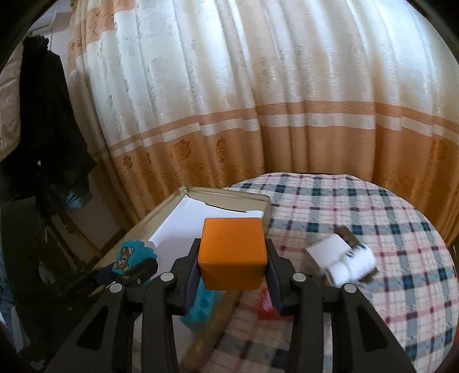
Ignore everything else; how wide is the orange cube?

1.5 inches

Estimate depth: the orange cube.

3.7 inches

